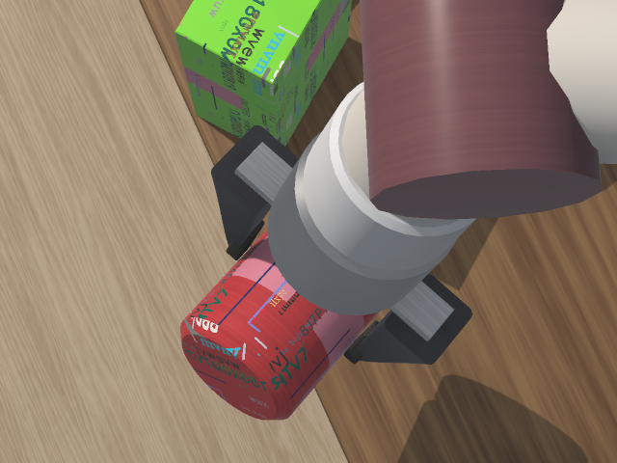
Depth-wise, which is further back, the surface at 526,117 or the surface at 15,287? Use a full sentence.
Answer: Of the pair the surface at 526,117 and the surface at 15,287, the one farther out is the surface at 15,287.
Depth-wise, which is further back, the surface at 441,219 or the surface at 581,167? Use a full sentence.
Answer: Of the pair the surface at 441,219 and the surface at 581,167, the one farther out is the surface at 441,219.
How far off is the surface at 417,75 from whoever took this picture? Use a full sentence.
Answer: From the lens, the surface at 417,75 is about 55.6 centimetres away.
distance the surface at 441,219 and the surface at 396,124
Use a full sentence.
Answer: Taking depth into account, the surface at 441,219 and the surface at 396,124 are 8.8 centimetres apart.
i need the depth for the surface at 396,124
Use a full sentence.
Answer: From the lens, the surface at 396,124 is about 56.1 centimetres away.
Work out how far the surface at 500,102 is from the camera's viewpoint. Tell me briefly.
Answer: The surface at 500,102 is at a depth of 54.6 centimetres.
